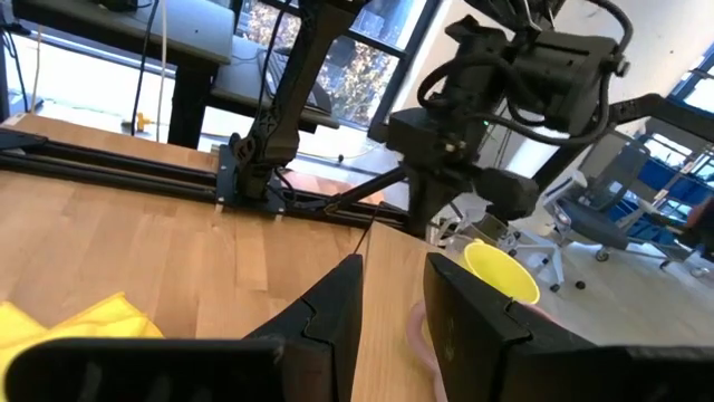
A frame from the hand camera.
- Image vertical correction to aim the fingers at the yellow cloth near (113,319): Down
- the yellow cloth near (113,319) z distance from camera: 0.40 m
- the yellow cloth near (113,319) left-right offset from the gripper axis: Left: 0.29 m
